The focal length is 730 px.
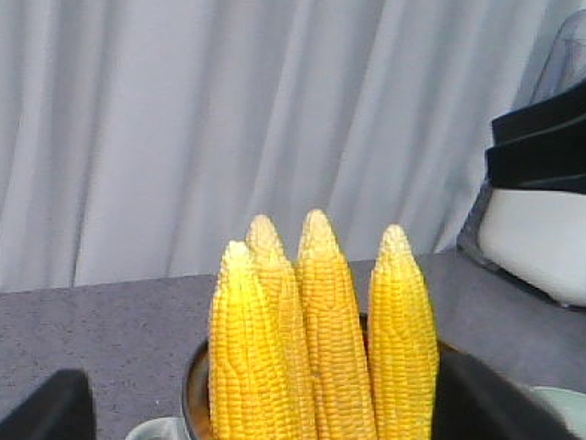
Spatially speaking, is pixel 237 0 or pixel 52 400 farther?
pixel 237 0

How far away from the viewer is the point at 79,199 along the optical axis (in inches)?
28.62

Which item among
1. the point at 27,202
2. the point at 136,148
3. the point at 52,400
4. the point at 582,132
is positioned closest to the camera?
the point at 52,400

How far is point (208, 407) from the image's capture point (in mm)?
421

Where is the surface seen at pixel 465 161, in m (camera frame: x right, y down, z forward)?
(0.234, -0.078, 1.012)

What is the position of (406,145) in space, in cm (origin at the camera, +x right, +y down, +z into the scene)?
(14.5, -9.5, 95.5)

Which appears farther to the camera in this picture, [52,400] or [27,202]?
[27,202]

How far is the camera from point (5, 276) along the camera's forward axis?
2.325 ft

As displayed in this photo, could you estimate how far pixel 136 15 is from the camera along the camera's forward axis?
0.670m

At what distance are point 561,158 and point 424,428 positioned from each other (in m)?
0.202

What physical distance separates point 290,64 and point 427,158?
276 millimetres

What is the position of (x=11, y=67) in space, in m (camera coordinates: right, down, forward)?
(-0.241, -0.130, 0.625)

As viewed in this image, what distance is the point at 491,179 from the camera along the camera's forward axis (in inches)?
16.52

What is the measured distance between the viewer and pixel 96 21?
2.167 feet

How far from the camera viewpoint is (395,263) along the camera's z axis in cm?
50.2

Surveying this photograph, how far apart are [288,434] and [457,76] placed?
61.9cm

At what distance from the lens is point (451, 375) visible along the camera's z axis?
0.111m

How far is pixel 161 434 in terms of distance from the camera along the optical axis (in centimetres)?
40.5

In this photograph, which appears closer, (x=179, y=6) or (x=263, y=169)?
(x=179, y=6)

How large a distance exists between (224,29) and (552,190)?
42.8 cm

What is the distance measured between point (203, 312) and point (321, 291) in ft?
0.997

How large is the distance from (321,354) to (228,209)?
14.80 inches

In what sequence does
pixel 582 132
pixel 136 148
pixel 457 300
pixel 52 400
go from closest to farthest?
pixel 52 400, pixel 582 132, pixel 136 148, pixel 457 300
